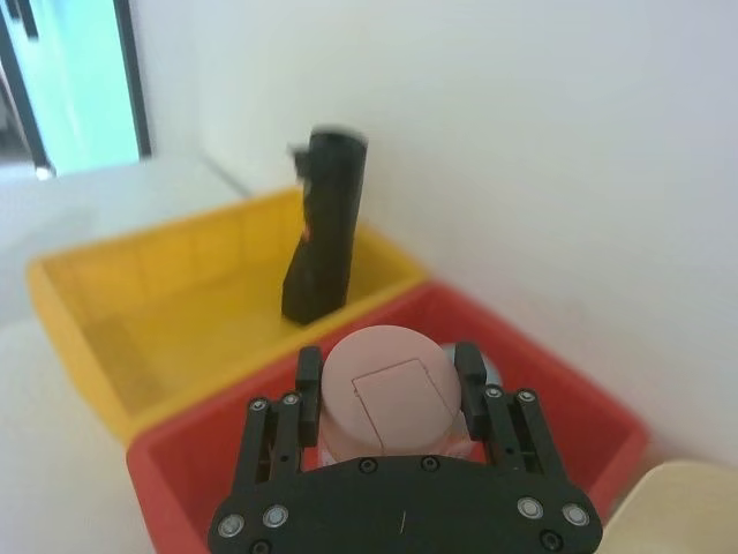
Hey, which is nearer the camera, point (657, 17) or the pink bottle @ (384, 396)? the pink bottle @ (384, 396)
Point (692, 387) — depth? roughly 24.7 cm
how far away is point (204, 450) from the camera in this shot roughly 24.7 cm
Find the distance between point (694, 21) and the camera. roughly 18.6 cm
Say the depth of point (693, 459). roughly 25.9 cm
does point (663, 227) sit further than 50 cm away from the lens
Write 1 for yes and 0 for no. 0
